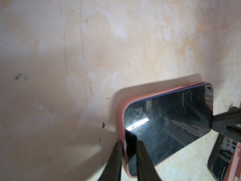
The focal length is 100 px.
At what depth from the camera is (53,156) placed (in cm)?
7.9

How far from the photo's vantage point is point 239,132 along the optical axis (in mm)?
123

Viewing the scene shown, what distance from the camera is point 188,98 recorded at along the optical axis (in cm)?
11.8

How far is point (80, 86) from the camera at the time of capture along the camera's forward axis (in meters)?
0.08

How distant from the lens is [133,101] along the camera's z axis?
3.55 inches

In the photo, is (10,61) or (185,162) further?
(185,162)

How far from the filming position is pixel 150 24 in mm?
106

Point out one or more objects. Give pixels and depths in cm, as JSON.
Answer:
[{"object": "pink phone case", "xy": [121, 112], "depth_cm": 9.0}]

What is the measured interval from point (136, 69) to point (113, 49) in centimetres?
2.8

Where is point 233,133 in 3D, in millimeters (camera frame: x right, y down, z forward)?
(153, 54, 125)

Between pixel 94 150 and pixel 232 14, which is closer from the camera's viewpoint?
pixel 94 150

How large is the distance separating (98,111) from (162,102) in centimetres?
6.4

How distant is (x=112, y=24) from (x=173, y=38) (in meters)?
0.08

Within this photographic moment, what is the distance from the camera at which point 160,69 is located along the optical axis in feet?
0.38

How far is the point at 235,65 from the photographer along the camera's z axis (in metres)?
0.21

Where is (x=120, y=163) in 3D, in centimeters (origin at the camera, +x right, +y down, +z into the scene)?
(0.1, 5.1, 7.7)

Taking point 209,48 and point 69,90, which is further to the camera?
point 209,48
